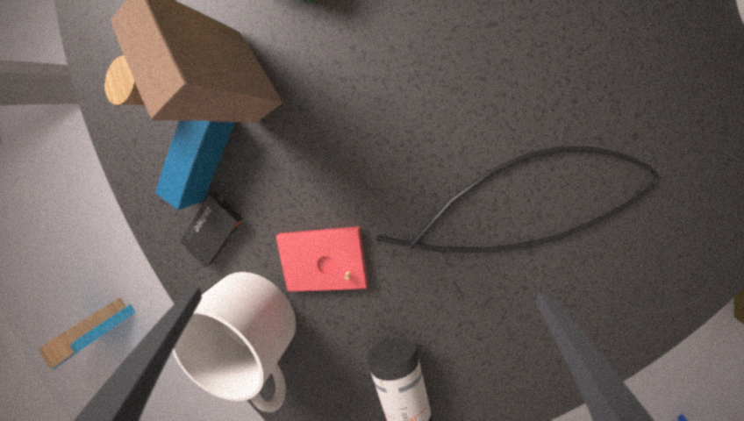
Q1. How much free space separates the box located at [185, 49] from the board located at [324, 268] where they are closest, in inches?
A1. 4

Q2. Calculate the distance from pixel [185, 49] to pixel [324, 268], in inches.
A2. 8

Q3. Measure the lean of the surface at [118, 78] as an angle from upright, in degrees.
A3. 90

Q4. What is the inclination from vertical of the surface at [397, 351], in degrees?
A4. 0

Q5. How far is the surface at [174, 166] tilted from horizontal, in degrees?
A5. 0

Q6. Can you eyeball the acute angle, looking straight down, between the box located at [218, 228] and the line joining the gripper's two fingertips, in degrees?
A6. 49

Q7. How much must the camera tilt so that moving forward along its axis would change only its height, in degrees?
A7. 15

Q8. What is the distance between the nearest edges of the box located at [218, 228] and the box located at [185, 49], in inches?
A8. 3

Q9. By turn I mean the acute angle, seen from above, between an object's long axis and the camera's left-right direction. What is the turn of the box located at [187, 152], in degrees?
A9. 61

